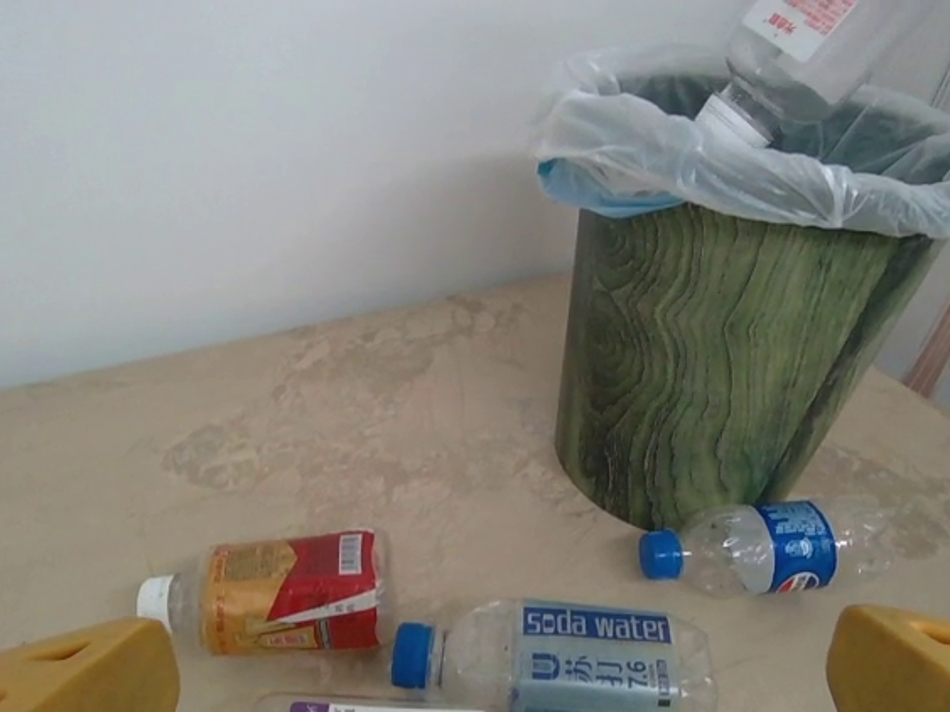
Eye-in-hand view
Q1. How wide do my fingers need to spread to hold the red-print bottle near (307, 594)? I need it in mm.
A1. About 57 millimeters

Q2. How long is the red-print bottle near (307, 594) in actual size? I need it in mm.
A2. About 133 millimeters

